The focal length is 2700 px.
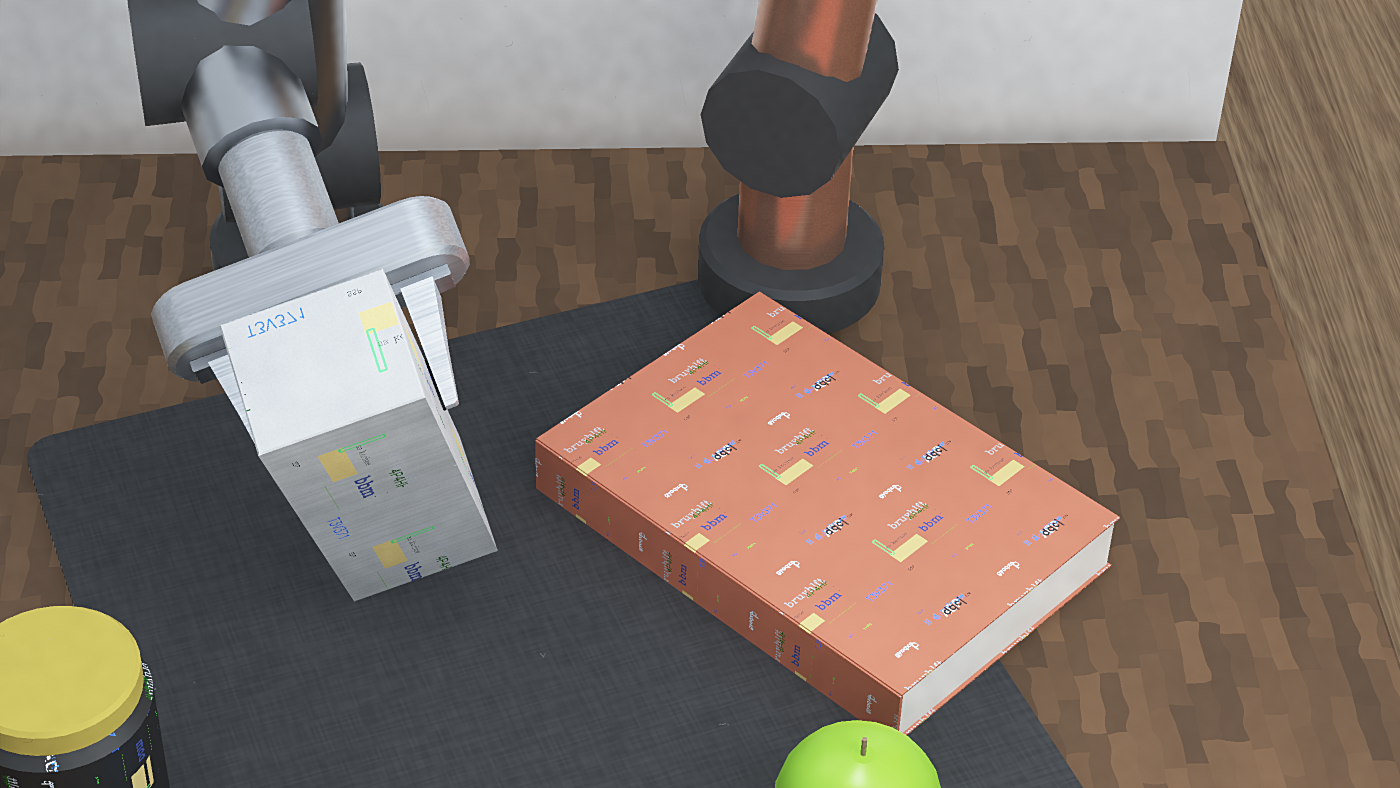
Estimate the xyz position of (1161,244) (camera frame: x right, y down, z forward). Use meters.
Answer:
(0.270, -0.087, 1.576)

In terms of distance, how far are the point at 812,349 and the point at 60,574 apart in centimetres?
40.8

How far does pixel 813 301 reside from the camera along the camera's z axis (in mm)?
1479

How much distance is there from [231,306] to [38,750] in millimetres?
226

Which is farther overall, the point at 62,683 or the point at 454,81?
the point at 454,81

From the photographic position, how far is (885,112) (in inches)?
66.57

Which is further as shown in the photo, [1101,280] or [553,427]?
[1101,280]

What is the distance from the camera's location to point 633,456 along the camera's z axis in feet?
4.513

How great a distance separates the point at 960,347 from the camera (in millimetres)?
1503

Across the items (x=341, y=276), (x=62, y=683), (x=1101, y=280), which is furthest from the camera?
(x=1101, y=280)

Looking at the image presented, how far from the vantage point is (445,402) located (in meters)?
1.240

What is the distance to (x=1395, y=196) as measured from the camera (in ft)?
9.598

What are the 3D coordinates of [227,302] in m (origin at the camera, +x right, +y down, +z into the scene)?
(-0.218, -0.042, 1.245)

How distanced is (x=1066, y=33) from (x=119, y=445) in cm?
63.3

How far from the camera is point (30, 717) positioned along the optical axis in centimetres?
114.4

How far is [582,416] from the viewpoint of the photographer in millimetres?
1397

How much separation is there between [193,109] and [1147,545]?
1.736 ft
